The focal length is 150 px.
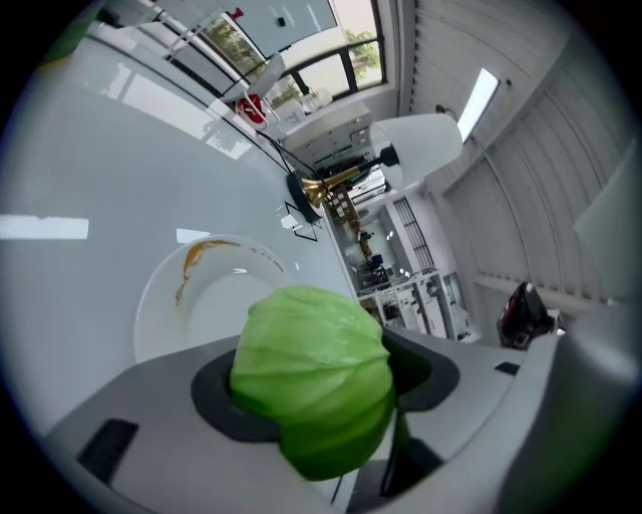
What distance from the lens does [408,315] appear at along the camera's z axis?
2529 millimetres

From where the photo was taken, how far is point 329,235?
464mm

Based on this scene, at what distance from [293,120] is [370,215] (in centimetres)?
484.8

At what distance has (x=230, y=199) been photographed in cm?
13.9

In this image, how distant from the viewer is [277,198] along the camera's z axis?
24.1 cm

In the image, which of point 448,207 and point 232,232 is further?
point 448,207

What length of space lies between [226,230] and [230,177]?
74 millimetres

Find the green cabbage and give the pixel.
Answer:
(313, 377)

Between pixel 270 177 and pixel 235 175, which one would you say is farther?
pixel 270 177

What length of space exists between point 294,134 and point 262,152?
2933 millimetres

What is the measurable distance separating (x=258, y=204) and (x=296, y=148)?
280.5cm

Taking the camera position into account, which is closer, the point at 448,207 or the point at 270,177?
the point at 270,177

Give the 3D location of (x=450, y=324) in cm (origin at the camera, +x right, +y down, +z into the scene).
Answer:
(236.0, 125.2, 214.7)

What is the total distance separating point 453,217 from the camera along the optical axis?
8.243 feet

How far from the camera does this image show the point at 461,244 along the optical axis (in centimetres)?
252.2

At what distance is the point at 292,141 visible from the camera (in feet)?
7.538

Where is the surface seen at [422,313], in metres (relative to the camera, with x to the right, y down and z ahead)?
(1.880, 1.070, 2.440)

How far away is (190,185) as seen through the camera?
3.82 inches
